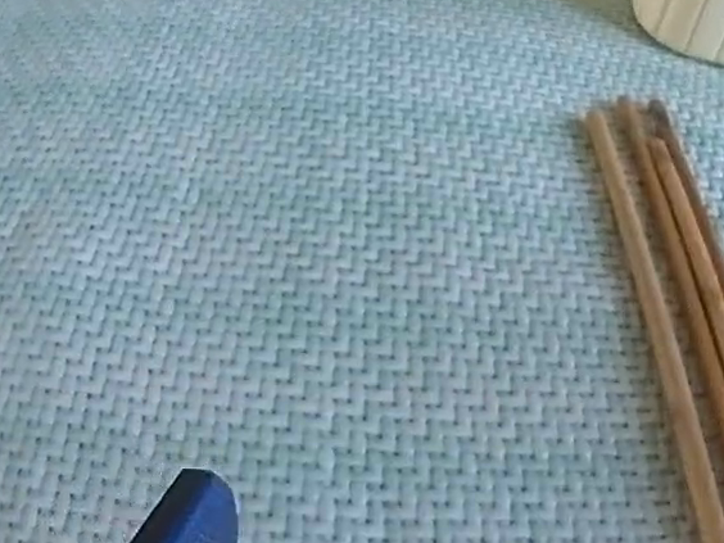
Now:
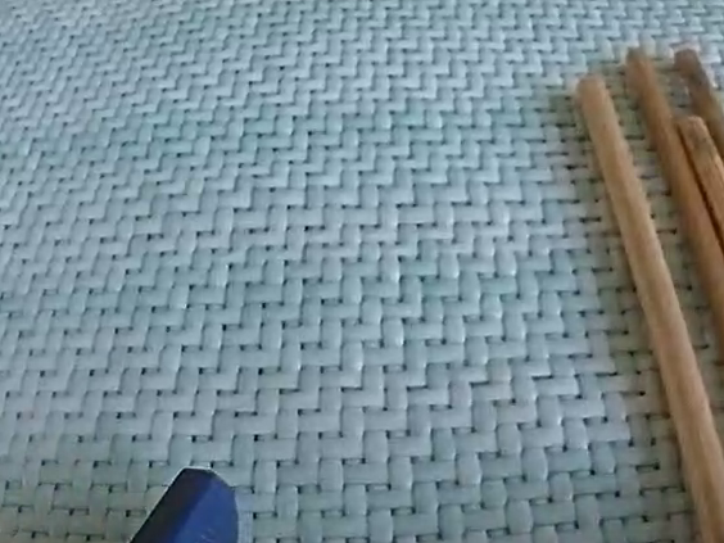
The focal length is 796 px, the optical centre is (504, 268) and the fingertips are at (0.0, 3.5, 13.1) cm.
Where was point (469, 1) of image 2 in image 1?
[514, 51]
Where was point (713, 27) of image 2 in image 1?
[673, 87]
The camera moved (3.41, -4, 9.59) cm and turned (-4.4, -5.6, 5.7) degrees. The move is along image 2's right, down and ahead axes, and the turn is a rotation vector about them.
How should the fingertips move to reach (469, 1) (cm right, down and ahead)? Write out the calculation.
Same point in image 1: (514, 51)
Lens distortion: small
Without the rotation = (514, 51) rotated by (4.4, 5.6, -5.7) degrees = (568, -21)
Parallax in x = 568 − 469 = 99 px
Pixels from centre = 568 − 504 = 64 px
Depth = (focal length × move right − pixels from centre × move ahead) ÷ parallax = (796 × 3.41 − 64 × 9.59) ÷ 99 = (2714.36 − 613.76) ÷ 99 = 2100.6 ÷ 99 = 21.2 cm
Right of the camera ≈ -1.0 cm
Down from the camera ≈ -7.4 cm
Offset = (right, down, depth) − fingertips = (-1.0, -7.4, 21.2) − (0.0, 3.5, 13.1) = (-1.0, -10.9, 8.1) cm
Is that point where the fingertips would close? no
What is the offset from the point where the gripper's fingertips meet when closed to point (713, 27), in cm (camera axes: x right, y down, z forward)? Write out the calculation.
Same point in image 1: (673, 87)
Lens distortion: too large to triangulate
Depth by eye ≈ 20.8 cm
Right of the camera ≈ 5.8 cm
Down from the camera ≈ -6.7 cm
Offset = (right, down, depth) − fingertips = (5.8, -6.7, 20.8) − (0.0, 3.5, 13.1) = (5.8, -10.2, 7.7) cm
Is that point where the fingertips would close? no
